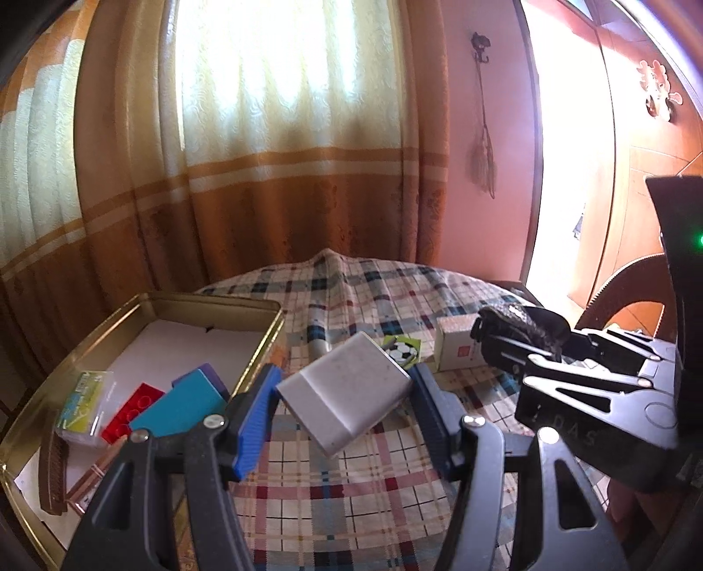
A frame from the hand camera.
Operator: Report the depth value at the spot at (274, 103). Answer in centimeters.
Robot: 48.0cm
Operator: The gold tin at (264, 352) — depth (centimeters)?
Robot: 18.7cm
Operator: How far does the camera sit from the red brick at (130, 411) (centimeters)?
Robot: 14.1cm
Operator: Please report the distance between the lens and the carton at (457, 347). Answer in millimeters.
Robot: 206mm
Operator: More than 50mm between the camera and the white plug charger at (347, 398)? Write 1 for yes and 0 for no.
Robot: 1
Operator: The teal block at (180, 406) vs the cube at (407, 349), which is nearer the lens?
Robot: the teal block
